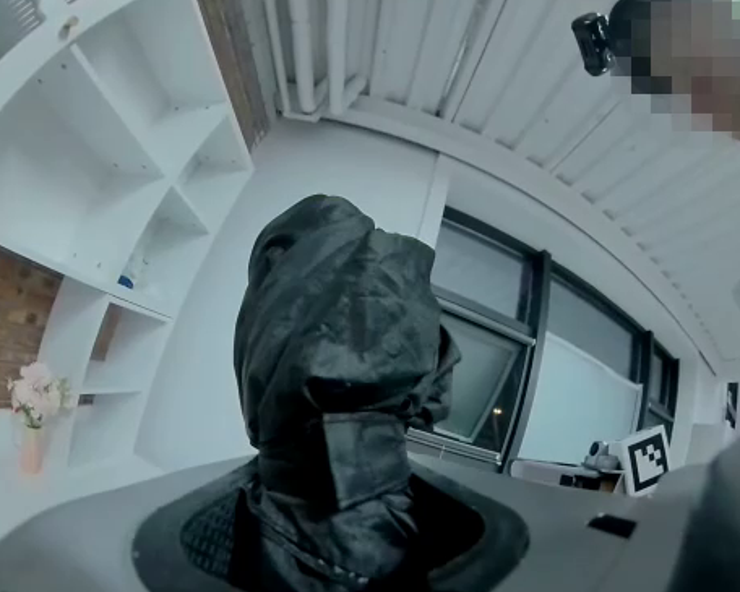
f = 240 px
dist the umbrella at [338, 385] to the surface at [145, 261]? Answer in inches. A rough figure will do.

It comes to 35 inches.

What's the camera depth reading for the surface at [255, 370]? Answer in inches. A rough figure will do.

3 inches.

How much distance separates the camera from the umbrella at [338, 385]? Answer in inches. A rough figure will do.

Close to 3 inches.

